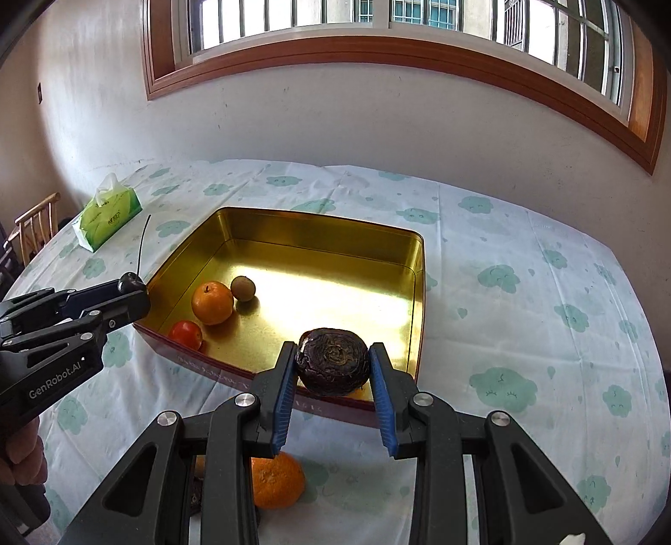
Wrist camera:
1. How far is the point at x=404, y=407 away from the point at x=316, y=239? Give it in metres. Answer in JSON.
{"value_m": 0.239}
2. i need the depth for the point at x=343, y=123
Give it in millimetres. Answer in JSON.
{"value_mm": 546}
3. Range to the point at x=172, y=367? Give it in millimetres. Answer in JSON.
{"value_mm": 194}
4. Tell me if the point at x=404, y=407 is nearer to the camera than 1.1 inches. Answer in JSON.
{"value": false}
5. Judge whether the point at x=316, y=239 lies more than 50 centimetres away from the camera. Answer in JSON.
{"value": false}
